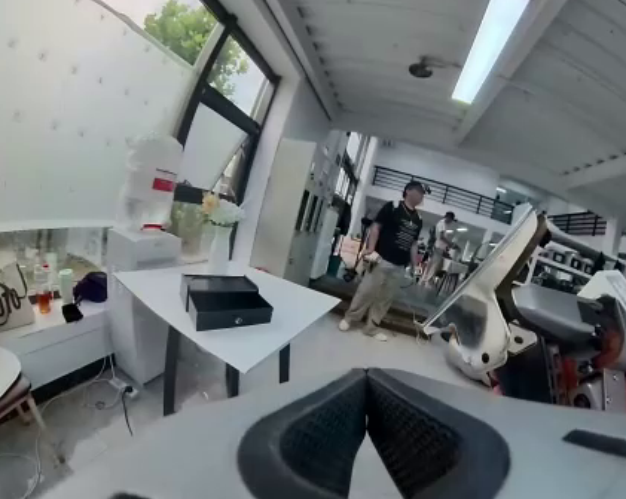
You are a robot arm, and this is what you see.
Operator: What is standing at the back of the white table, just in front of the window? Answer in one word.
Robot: Vase
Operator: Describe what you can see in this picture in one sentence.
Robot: Beyond your dark gripper jaws is a bright indoor workspace with an open black box on a white table, a water dispenser and flowers by the window, machinery on the right, and people standing in the background.
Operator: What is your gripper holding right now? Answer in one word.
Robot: Nothing
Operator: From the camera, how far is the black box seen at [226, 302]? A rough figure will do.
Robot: Around 75 cm.
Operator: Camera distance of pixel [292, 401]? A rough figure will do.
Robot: About 8 cm.
